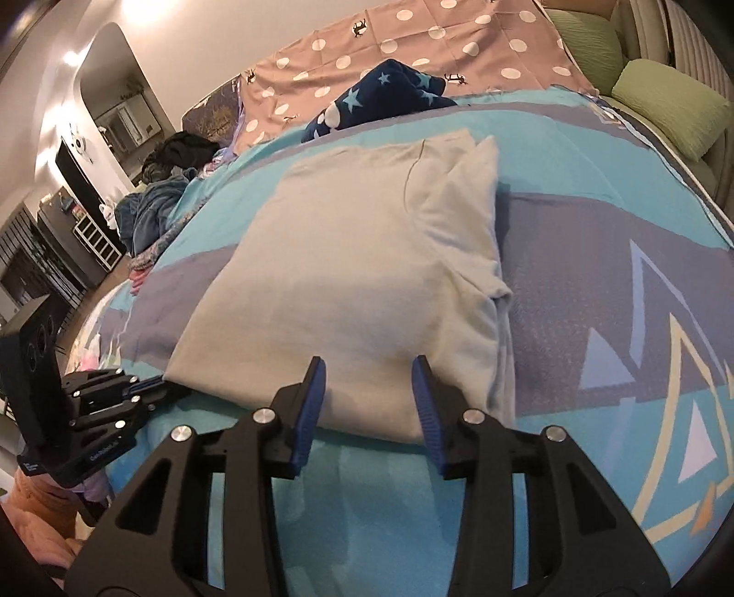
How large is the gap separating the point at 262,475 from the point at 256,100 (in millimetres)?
1387

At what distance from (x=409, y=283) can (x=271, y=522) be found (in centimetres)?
11.2

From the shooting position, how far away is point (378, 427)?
4.15 inches

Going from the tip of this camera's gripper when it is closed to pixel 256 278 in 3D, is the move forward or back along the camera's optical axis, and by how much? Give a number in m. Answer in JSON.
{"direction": "forward", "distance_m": 0.036}

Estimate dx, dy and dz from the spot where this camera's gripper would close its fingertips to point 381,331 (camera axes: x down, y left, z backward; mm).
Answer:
(-19, -7, 3)

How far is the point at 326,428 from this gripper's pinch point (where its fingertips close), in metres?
0.03

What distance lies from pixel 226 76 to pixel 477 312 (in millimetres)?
1755

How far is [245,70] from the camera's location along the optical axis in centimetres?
99.0

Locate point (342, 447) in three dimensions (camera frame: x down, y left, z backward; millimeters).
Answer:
(70, 10, -114)

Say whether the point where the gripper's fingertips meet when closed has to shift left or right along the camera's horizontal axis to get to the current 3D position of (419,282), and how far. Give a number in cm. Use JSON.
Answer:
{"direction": "right", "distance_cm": 2.5}

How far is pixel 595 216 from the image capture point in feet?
0.48

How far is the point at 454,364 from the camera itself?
0.11 meters

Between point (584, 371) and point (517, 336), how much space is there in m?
0.04

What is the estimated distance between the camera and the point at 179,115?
4.366 feet

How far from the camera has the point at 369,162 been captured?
0.828 ft

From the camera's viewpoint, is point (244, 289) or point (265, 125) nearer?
point (244, 289)

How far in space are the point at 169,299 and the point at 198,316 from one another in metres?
0.16

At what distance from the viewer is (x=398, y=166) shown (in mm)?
227

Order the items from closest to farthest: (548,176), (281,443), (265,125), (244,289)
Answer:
1. (281,443)
2. (244,289)
3. (548,176)
4. (265,125)

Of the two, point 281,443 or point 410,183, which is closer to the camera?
point 281,443

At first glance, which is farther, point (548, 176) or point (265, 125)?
point (265, 125)

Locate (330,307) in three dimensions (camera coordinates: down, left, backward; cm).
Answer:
(0.7, 1.7, -13.8)

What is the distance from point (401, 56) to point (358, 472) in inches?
41.24

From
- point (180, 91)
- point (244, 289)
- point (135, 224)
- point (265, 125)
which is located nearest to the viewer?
point (244, 289)

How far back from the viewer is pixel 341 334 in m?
0.13

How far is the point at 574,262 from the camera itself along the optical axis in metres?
0.14

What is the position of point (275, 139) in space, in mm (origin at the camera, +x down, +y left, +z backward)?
(-418, 241, -660)
